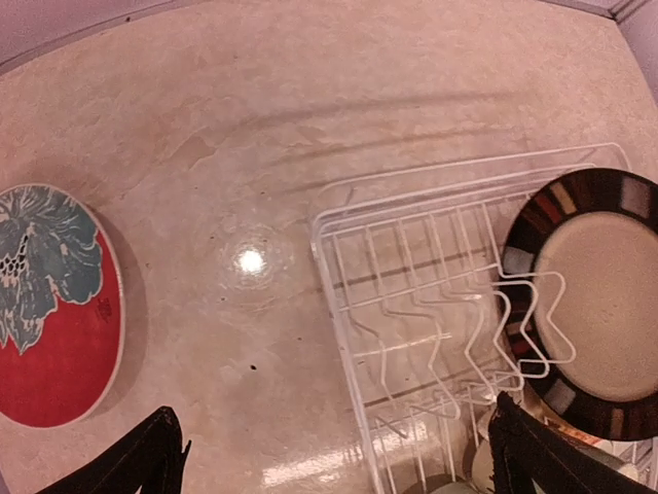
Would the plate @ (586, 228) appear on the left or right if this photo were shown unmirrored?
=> right
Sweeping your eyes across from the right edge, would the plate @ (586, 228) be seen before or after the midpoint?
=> before
